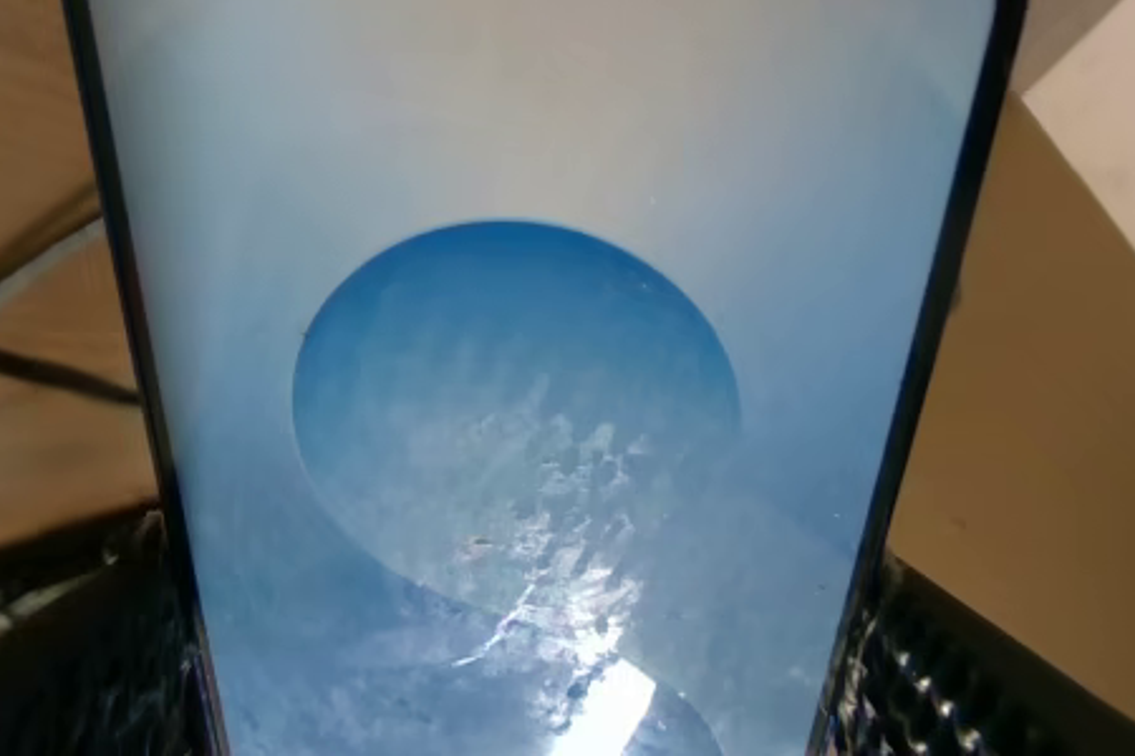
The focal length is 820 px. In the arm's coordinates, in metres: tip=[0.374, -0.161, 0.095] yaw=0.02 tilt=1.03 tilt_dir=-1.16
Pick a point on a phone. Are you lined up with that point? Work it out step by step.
Phone: at (541, 122)
Going straight down, the gripper lands at: (519, 593)
Offset right in the image ≈ 0.025 m
Offset up in the image ≈ 0.035 m
Image right, in the arm's axes = (cos(yaw), sin(yaw)) = (cos(0.02), sin(0.02)) = (1.000, 0.020)
Image up, in the arm's axes = (-sin(yaw), cos(yaw)) = (-0.020, 1.000)
Move = offset right * image right + offset up * image up = 0.025 * (1.000, 0.020) + 0.035 * (-0.020, 1.000) = (0.024, 0.036) m
New position = tip + move = (0.374, -0.161) + (0.024, 0.036) = (0.398, -0.125) m
Distance to move = sqrt(0.024^2 + 0.036^2) = 0.043 m
Lined up (within 0.02 m)? 0.043 >= 0.02, so no
